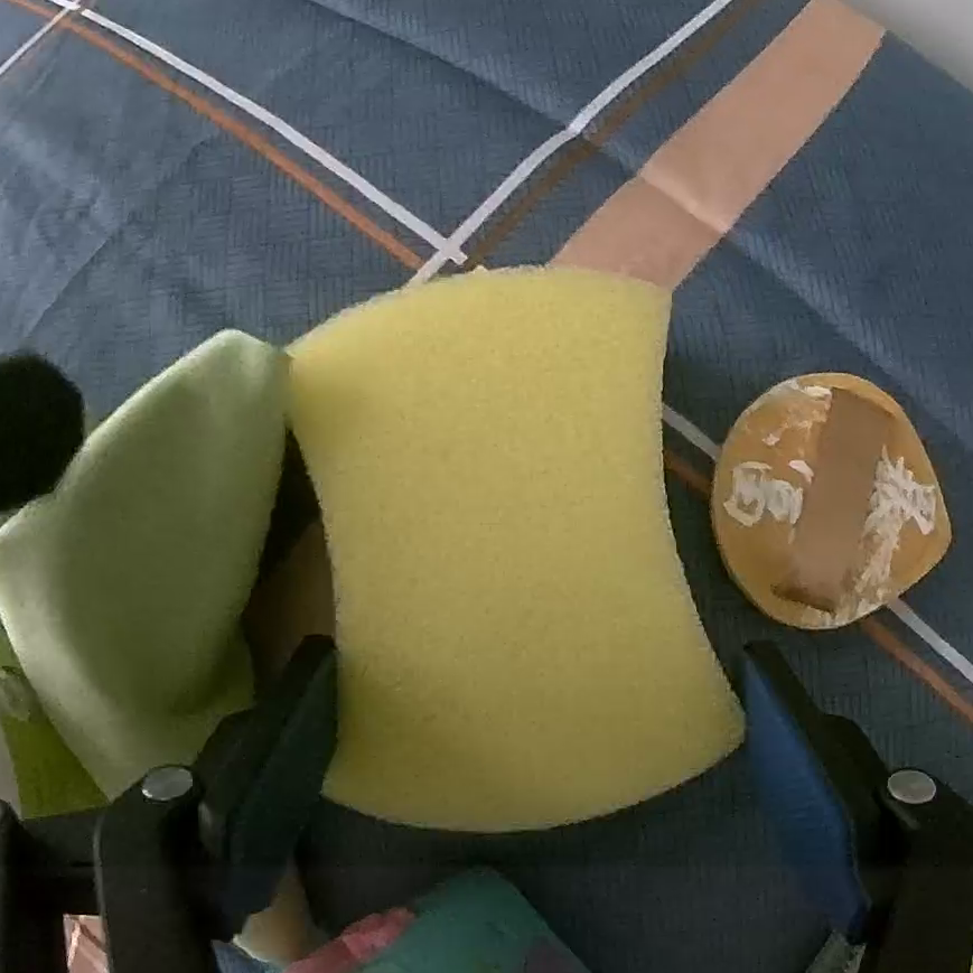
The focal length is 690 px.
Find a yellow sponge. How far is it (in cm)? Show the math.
Pixel: (529, 673)
Opposite edges: (332, 566), (671, 534)
Apparent size = √((671 − 332)² + (566 − 534)²) = 341 px
True size ≈ 5.7 cm
Distance = focal length × true size ÷ apparent size = 690 × 5.7 ÷ 341 = 11.5 cm
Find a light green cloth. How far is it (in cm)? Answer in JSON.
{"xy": [118, 582], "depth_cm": 10.1}
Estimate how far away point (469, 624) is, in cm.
10.8
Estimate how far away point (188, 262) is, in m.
0.154
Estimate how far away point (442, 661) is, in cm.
10.7
